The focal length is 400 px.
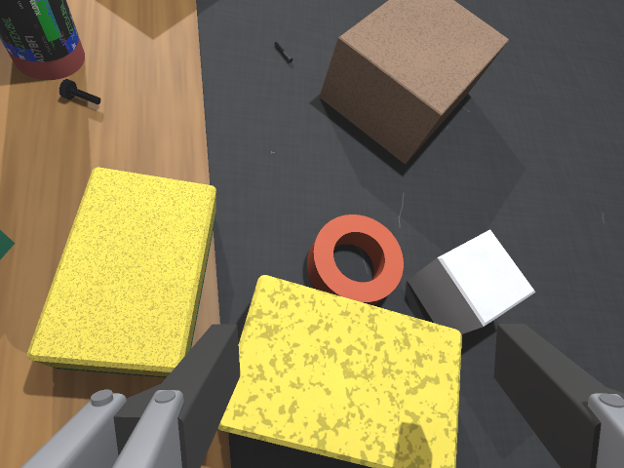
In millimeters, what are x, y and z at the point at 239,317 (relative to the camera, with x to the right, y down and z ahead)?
(-41, 47, 228)

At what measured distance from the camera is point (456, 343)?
0.675ft

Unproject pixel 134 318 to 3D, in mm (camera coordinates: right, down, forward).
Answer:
(-81, 38, 184)

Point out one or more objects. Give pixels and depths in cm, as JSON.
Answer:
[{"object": "bolt", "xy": [72, 92], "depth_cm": 25.4}, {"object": "box", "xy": [409, 69], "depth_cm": 26.2}, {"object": "sponge", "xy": [346, 379], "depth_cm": 18.7}, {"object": "block", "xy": [471, 285], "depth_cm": 22.0}]

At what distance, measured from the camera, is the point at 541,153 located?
33.7 cm

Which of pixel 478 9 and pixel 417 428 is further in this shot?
pixel 478 9

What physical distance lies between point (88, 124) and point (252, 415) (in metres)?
0.205

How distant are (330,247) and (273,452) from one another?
112 mm

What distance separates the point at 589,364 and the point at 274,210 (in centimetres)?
22.9

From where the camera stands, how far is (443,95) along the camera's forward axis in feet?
0.849

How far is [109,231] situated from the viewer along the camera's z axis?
198mm

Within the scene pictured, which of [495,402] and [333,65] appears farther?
[333,65]

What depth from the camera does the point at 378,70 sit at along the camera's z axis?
25.9 centimetres

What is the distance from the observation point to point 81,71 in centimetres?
27.1

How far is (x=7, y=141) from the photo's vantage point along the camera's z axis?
23.9 centimetres

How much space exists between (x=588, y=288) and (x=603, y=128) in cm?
17.1

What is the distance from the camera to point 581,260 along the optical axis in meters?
0.299
